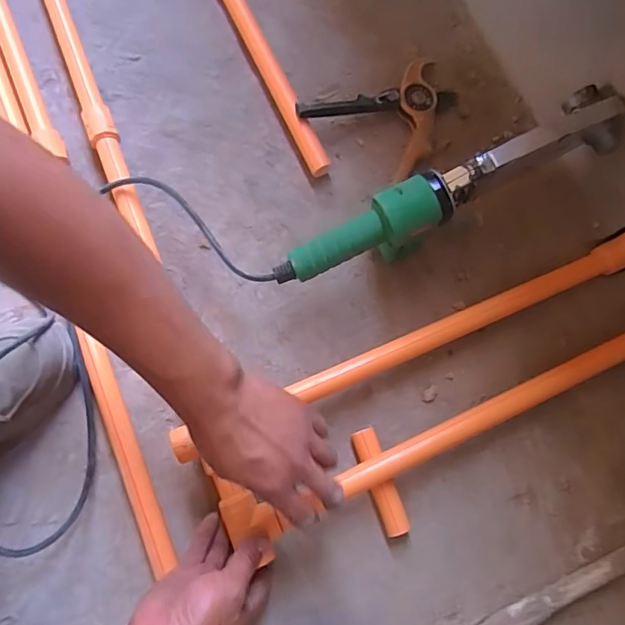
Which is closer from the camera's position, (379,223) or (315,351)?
(379,223)

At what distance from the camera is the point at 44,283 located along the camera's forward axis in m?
0.313

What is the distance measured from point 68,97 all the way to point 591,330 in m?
0.690

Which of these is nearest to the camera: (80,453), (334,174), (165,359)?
(165,359)

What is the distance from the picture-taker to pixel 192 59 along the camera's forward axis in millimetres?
650

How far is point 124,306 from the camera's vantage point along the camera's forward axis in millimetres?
328

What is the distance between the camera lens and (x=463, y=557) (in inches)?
20.86

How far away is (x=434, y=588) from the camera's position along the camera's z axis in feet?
1.718

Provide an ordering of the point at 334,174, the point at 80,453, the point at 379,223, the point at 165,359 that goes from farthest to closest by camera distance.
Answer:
1. the point at 334,174
2. the point at 80,453
3. the point at 379,223
4. the point at 165,359

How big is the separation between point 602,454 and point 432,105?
444 millimetres

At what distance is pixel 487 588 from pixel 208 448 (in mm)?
343

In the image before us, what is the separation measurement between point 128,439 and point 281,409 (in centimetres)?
22.8

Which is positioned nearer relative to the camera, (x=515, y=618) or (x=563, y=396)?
(x=515, y=618)

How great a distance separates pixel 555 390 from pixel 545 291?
0.361 ft

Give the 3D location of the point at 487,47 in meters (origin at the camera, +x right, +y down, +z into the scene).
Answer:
(0.225, -0.341, 0.654)

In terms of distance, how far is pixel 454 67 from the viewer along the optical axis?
0.644 m

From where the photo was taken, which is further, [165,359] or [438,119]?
[438,119]

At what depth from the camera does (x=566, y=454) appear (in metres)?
0.555

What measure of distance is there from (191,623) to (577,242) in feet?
1.827

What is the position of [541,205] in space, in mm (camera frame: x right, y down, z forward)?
(268, -126, 597)

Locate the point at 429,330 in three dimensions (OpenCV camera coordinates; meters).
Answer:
(0.125, 0.019, 0.546)

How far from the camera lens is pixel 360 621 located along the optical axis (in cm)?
51.6

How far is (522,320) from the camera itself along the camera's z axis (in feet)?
1.933
